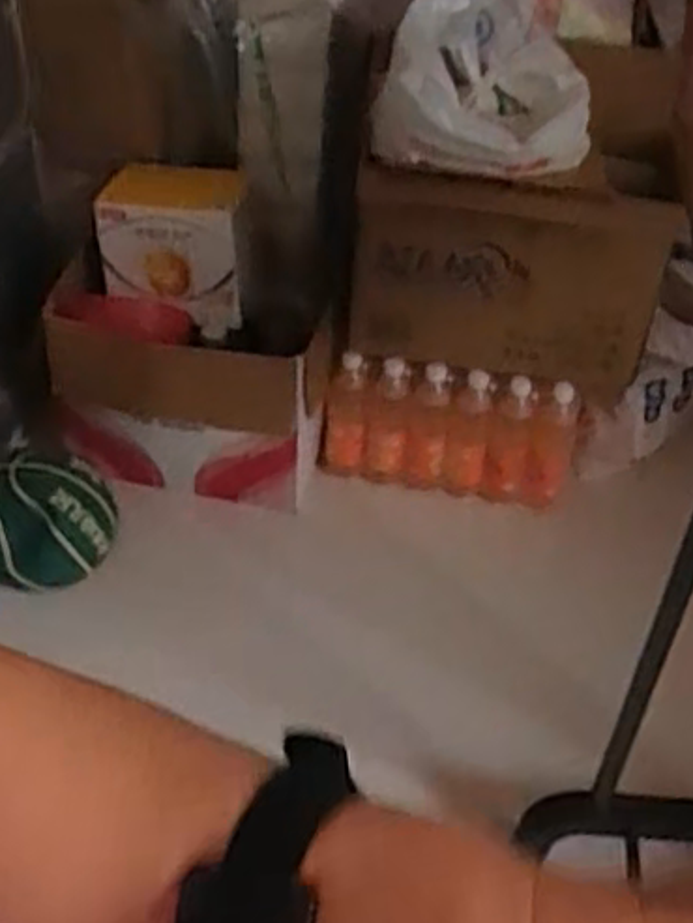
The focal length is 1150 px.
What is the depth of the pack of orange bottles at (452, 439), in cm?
177.6
